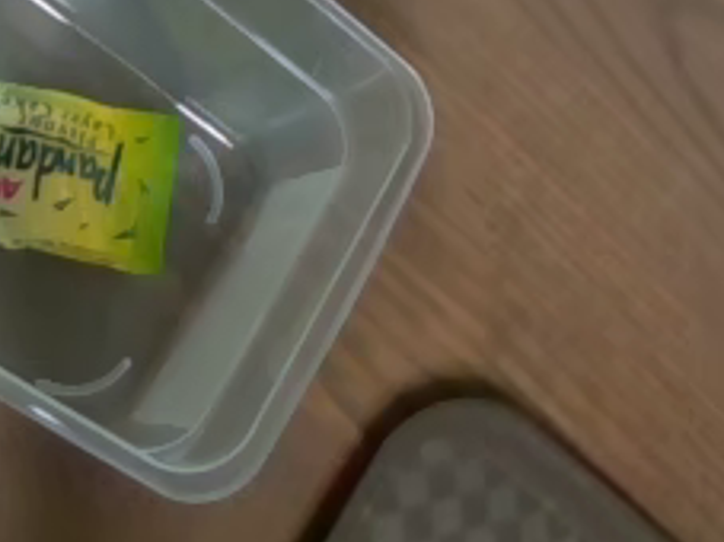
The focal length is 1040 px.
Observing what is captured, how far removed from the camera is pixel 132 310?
1.113 feet

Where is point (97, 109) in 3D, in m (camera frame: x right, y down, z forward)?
(-0.088, -0.053, 0.334)

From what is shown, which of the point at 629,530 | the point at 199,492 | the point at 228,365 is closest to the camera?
the point at 199,492

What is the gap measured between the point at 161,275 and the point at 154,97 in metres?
0.06

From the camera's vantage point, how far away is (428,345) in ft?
1.30

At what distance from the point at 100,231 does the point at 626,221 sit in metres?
0.23

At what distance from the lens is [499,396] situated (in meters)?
0.41

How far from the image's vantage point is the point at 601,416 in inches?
16.99

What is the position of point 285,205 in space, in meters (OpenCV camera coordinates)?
(-0.026, -0.022, 0.339)

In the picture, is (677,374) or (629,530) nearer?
(629,530)

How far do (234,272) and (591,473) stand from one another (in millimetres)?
176

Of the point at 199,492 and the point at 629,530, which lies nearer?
the point at 199,492

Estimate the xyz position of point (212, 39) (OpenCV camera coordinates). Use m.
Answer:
(-0.047, -0.071, 0.315)

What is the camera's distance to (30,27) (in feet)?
1.09

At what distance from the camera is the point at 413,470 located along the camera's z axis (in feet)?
1.25

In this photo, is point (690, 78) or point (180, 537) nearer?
point (180, 537)

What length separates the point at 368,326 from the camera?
384mm

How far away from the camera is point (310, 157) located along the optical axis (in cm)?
33.0

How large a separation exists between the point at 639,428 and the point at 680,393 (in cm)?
2.8

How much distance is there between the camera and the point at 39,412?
31.4 cm

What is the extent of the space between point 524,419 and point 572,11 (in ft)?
0.58

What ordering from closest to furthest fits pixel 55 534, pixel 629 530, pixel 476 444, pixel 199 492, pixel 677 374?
pixel 199 492
pixel 55 534
pixel 476 444
pixel 629 530
pixel 677 374

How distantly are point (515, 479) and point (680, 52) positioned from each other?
21.3cm
